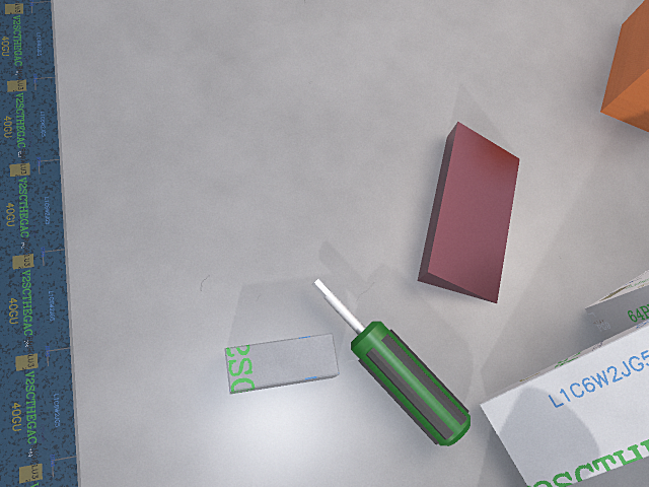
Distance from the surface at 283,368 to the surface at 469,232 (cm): 13.7 centimeters
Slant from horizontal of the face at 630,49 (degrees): 90°
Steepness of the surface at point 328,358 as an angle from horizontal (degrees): 0°
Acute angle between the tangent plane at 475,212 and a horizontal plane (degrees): 22°
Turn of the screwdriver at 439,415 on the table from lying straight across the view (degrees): 46°
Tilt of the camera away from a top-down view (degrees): 20°
